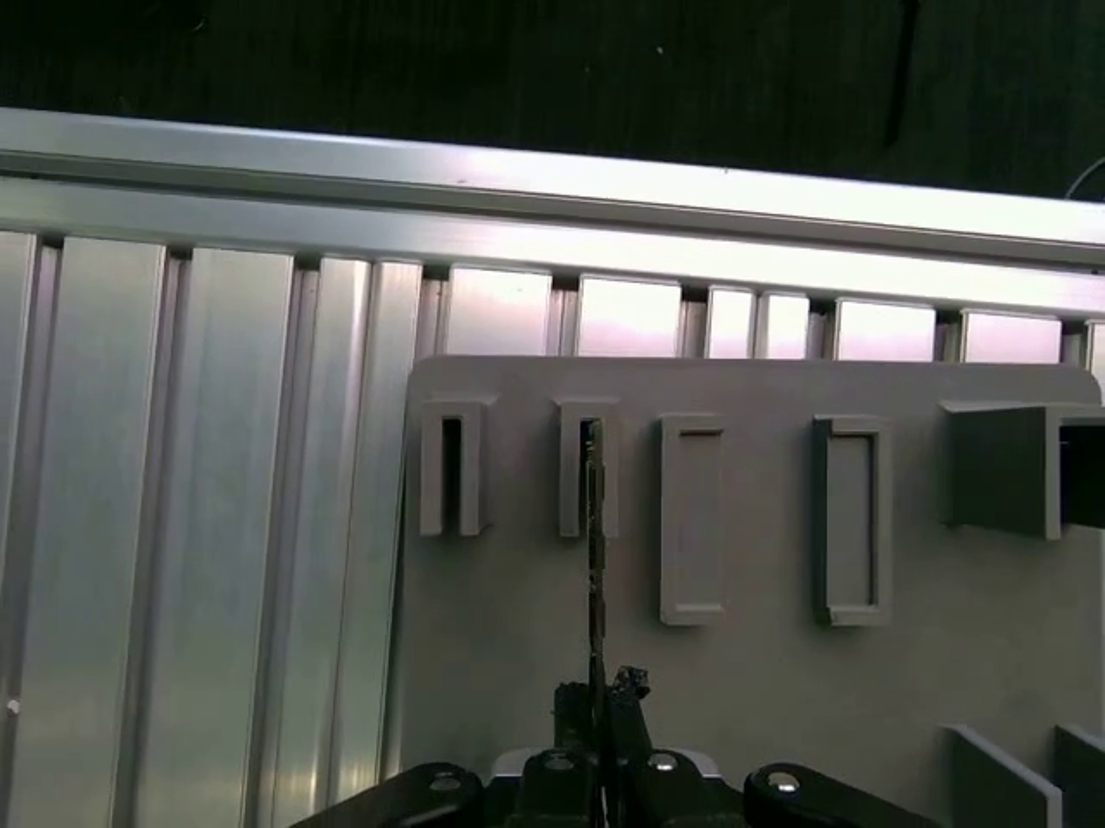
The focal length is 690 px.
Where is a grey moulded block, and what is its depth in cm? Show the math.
Position in the image: (1026, 464)
Endpoints: (1024, 404), (1024, 533)
Size in pixels = 533 - 404 = 129 px
True size ≈ 3.3 cm
Distance from the camera = focal length · true size / size in pixels = 690 · 3.3 / 129 = 17.7 cm
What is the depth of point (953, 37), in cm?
107.4
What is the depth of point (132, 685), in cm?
20.5
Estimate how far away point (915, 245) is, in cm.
21.1
